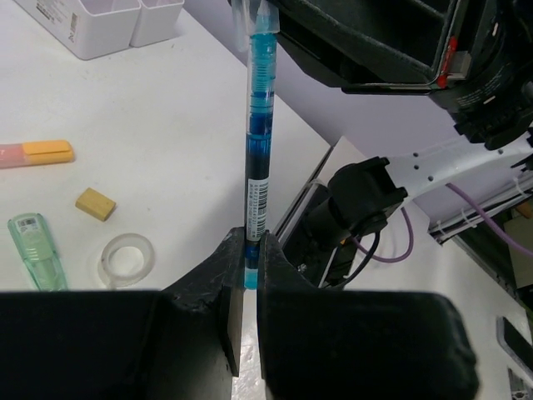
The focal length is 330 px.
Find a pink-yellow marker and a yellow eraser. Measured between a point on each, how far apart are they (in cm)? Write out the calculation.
Pink-yellow marker: pixel (51, 152), depth ≈ 33.5 cm
Yellow eraser: pixel (92, 202), depth ≈ 33.4 cm
Offset in the image plane ≈ 6.7 cm
Depth offset = 33.5 - 33.4 = 0.1 cm
Distance = √(offset in the image plane² + depth offset²) = √(6.7² + 0.1²) = 6.7 cm
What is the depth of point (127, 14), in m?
0.441
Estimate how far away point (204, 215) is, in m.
0.415
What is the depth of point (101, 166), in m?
0.372
